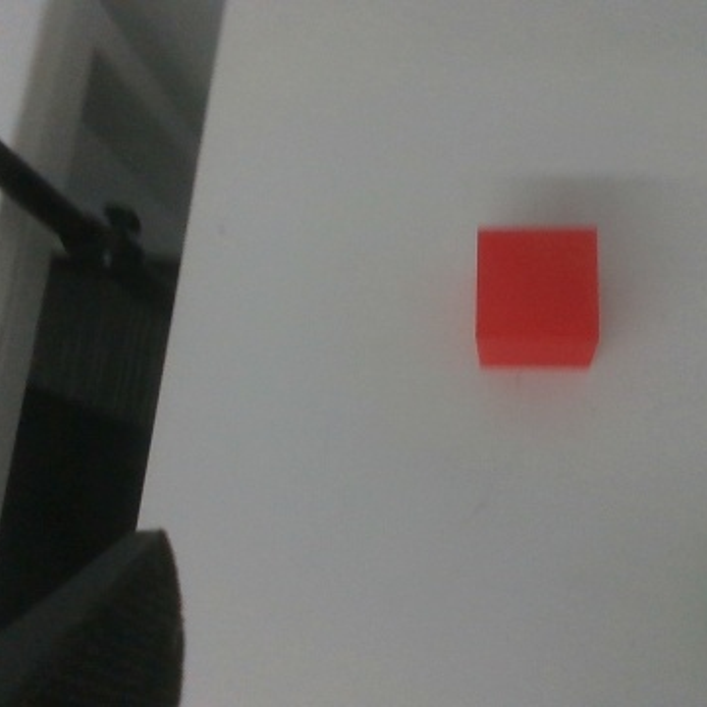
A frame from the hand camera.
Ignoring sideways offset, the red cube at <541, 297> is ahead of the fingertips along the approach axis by 24 cm.
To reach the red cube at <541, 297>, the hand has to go right.
